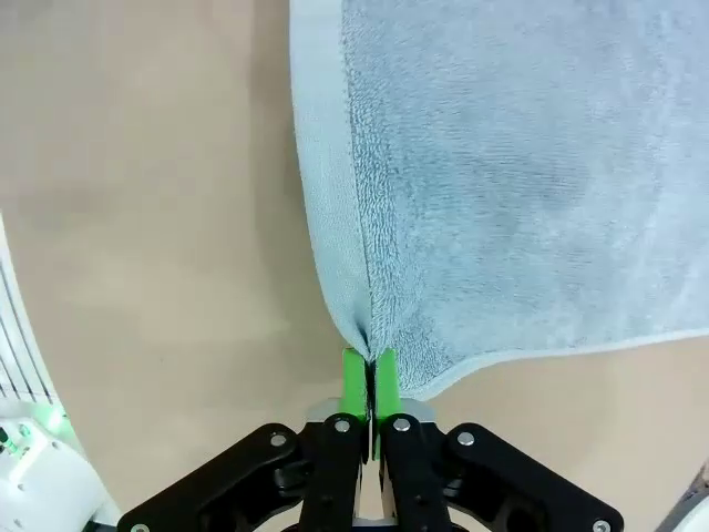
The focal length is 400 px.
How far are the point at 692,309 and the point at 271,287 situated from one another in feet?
0.80

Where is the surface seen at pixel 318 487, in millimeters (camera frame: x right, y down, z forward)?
(-9, 49, 83)

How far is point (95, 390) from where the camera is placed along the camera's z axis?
0.19m

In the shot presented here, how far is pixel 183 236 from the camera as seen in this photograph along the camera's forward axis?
0.16 m

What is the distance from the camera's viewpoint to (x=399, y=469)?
0.09m

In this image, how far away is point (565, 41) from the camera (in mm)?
135

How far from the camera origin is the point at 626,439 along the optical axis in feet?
0.79

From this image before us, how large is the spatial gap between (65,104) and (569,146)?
8.78 inches

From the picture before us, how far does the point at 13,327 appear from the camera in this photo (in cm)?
31.4

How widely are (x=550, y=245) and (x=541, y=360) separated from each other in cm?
6.9

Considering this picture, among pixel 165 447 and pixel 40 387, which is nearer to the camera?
pixel 165 447

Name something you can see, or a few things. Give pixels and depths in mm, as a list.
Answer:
- towel (521, 166): 154 mm

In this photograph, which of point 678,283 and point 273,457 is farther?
point 678,283

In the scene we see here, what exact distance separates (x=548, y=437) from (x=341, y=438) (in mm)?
191

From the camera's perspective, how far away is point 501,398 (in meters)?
0.21

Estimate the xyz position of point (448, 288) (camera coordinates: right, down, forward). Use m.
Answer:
(0.037, 0.005, 0.162)

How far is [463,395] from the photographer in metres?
0.20

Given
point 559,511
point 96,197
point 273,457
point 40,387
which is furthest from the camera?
point 40,387
